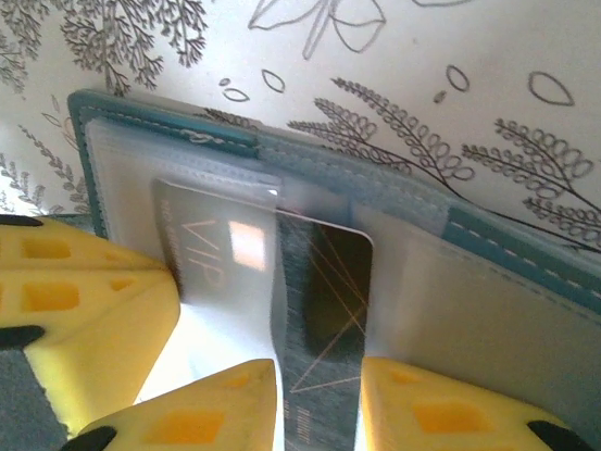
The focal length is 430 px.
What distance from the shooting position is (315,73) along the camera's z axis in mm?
77

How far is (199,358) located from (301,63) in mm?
90

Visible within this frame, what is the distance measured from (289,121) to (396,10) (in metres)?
0.029

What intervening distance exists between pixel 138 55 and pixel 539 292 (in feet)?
0.313

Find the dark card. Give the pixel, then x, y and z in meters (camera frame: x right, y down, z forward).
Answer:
(328, 301), at (0.006, 0.016, 0.091)

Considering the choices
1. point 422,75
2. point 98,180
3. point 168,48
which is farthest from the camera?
point 98,180

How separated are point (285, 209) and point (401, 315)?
0.103ft

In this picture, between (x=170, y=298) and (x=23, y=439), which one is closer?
(x=23, y=439)

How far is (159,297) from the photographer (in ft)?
0.334

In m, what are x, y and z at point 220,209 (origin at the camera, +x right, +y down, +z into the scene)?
(-0.018, -0.004, 0.096)

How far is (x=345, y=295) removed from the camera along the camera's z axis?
0.088 m

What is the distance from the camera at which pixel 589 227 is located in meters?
0.066

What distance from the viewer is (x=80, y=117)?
4.39 inches

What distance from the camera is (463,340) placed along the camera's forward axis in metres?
0.079

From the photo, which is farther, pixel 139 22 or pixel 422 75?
pixel 139 22

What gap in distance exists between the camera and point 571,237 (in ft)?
0.222

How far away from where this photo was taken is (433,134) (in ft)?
0.233

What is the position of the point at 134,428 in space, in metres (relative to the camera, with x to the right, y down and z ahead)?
(-0.025, 0.030, 0.064)
